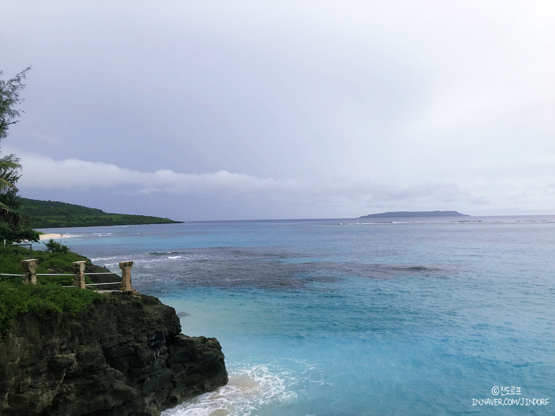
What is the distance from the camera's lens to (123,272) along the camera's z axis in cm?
1261

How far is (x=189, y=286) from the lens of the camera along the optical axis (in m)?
31.3

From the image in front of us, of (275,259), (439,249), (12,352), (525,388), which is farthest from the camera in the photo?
(439,249)

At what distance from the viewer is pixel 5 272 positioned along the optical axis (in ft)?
47.8

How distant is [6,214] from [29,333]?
13.3 m

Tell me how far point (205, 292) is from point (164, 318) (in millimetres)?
16568

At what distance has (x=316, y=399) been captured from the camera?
12.7 meters

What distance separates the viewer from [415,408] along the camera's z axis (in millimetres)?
12016

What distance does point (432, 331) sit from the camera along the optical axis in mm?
19312

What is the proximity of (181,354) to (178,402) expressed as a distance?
1.71 m

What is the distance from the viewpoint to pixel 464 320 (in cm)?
2102

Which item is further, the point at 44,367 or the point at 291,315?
the point at 291,315

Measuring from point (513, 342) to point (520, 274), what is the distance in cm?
2230

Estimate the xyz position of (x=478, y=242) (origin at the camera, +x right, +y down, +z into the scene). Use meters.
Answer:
(44.93, 7.71, 69.88)

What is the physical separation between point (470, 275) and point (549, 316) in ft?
44.5

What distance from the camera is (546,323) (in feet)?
66.1

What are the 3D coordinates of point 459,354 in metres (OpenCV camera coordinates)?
(9.41, 7.57, 16.22)

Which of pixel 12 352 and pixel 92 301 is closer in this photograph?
pixel 12 352

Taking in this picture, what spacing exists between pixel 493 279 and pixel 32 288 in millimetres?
38336

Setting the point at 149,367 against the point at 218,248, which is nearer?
the point at 149,367

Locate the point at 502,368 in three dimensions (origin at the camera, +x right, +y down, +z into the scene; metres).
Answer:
(10.62, 7.55, 14.75)

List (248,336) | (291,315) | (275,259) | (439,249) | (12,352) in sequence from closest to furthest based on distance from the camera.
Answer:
(12,352) → (248,336) → (291,315) → (275,259) → (439,249)

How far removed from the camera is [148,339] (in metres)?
12.1
